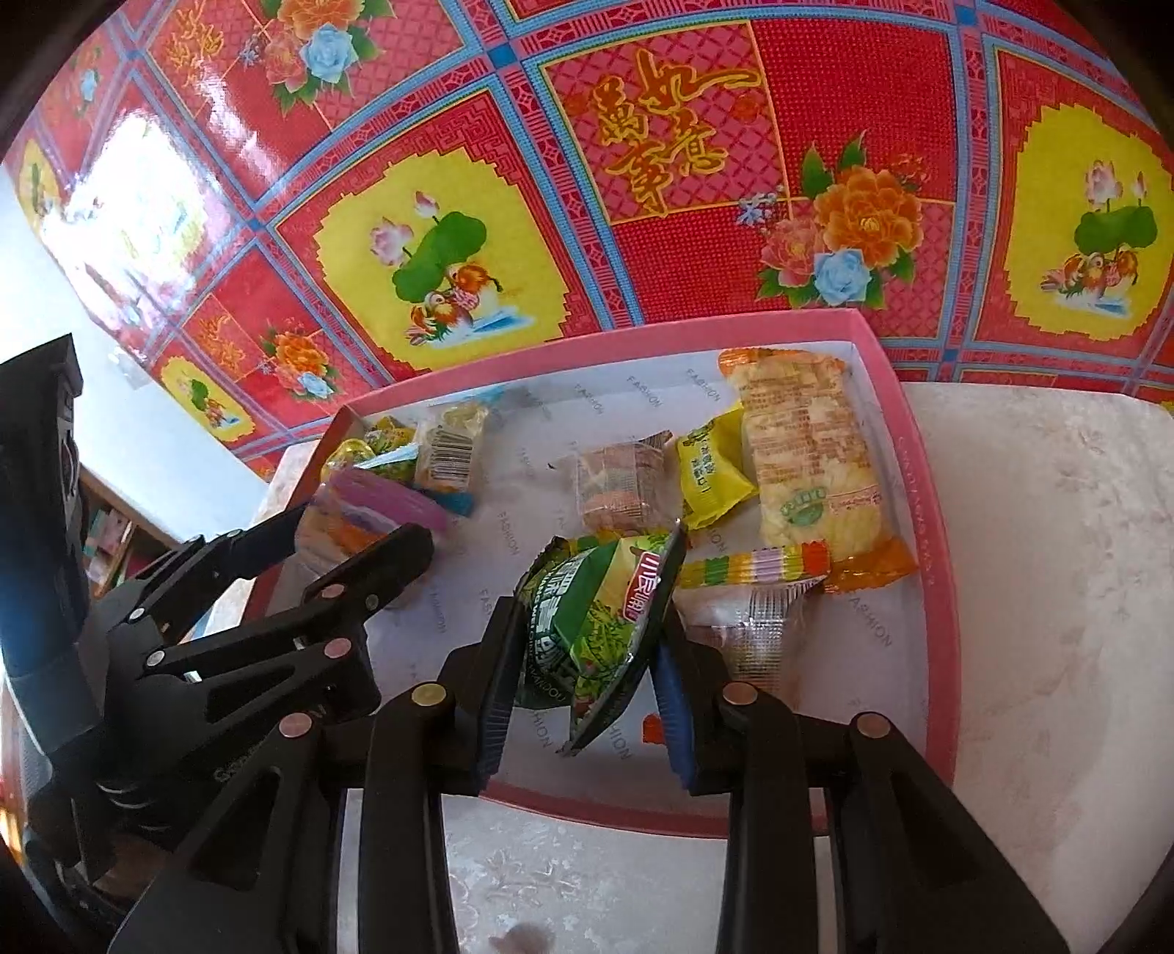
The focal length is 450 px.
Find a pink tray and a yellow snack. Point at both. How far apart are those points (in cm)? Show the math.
Pink tray: at (841, 326), depth ~ 15.0 cm
Yellow snack: at (715, 485), depth ~ 14.2 cm
Offset in the image plane ~ 8.7 cm
Depth offset = 15.0 - 14.2 = 0.8 cm
Distance = sqrt(offset in the image plane**2 + depth offset**2) = sqrt(8.7**2 + 0.8**2) = 8.7 cm
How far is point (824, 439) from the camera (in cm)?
13.0
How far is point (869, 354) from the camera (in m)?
0.139
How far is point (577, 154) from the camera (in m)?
0.120
